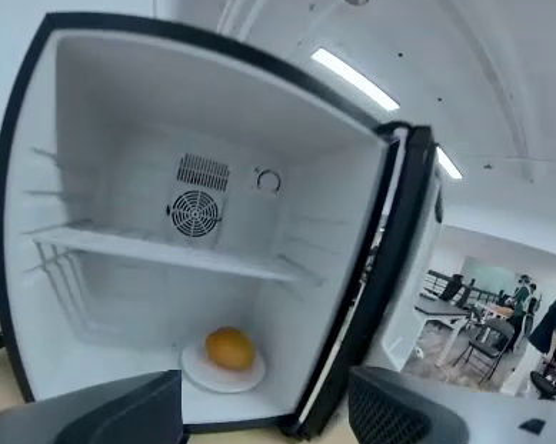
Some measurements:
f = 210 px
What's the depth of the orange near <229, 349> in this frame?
approx. 0.311 m
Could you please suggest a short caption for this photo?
Orange item in an open fridge
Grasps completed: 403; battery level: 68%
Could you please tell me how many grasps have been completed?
403 grasps have been completed.
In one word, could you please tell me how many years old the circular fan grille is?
Unknown
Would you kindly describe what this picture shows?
An open, nearly empty white fridge holds a rounded orange item on a white plate below a shelf, with a room with tables and chairs in the background.
